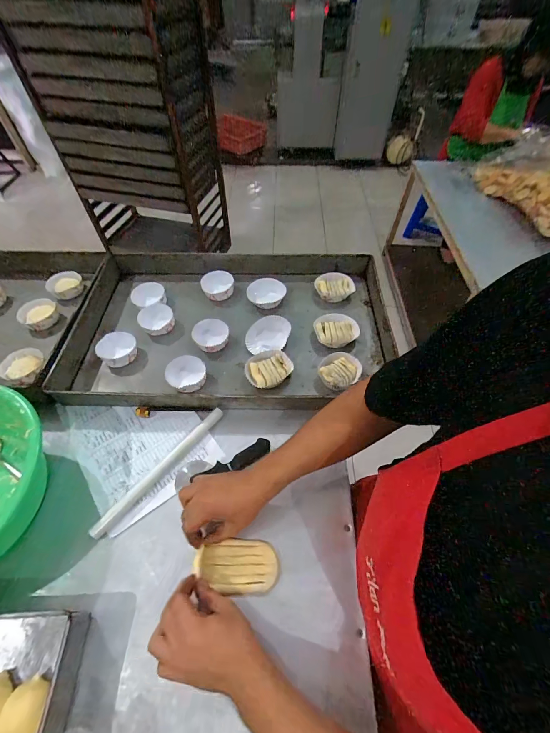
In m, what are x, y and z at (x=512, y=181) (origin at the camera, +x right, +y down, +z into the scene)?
(1.051, -0.819, 1.383)

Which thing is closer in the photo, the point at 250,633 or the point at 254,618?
the point at 250,633

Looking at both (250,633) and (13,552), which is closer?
(250,633)

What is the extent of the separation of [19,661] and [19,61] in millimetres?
1820

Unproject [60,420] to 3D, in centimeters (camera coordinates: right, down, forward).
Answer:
(-39.1, 9.8, 56.9)

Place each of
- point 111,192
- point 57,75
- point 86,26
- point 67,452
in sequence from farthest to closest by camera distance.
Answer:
point 111,192 > point 57,75 > point 86,26 > point 67,452

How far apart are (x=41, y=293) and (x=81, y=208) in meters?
1.714

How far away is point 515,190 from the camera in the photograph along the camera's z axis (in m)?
1.360

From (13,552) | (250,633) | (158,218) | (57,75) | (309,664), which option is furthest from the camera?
(158,218)

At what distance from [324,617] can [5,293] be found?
93.8cm

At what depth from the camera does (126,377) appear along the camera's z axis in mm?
644

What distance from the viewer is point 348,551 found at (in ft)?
1.533

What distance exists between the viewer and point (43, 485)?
1.648 ft

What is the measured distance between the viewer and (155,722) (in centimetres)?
36.3

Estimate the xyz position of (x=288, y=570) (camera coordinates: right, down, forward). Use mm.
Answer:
(19, 294, 449)

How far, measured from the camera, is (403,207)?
1.823 m

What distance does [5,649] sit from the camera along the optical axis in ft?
1.312

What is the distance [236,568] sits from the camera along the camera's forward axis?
17.75 inches

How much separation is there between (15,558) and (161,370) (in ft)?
1.183

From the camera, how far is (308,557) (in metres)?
0.460

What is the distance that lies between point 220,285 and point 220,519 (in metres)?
0.533

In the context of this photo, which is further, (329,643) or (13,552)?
(13,552)

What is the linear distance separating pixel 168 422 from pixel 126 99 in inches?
46.12
